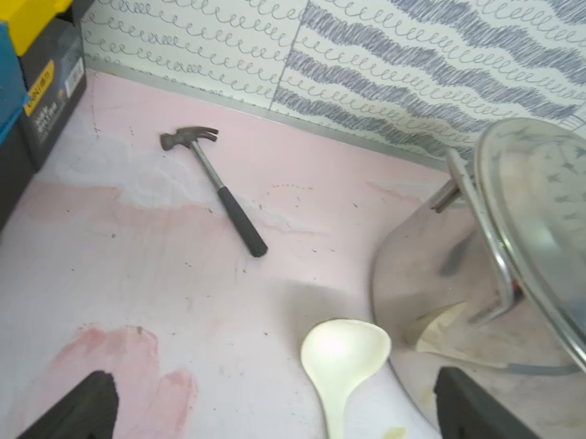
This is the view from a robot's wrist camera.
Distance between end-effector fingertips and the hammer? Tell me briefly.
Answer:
About 32.6 cm.
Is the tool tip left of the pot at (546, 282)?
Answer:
yes
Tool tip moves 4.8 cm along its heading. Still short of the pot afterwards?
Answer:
yes
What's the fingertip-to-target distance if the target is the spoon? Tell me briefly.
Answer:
roughly 22.5 cm
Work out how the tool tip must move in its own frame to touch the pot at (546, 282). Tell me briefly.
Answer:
You'd move 15.9 cm right, 4.2 cm down and 9.2 cm forward.
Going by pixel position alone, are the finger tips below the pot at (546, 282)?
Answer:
Yes.
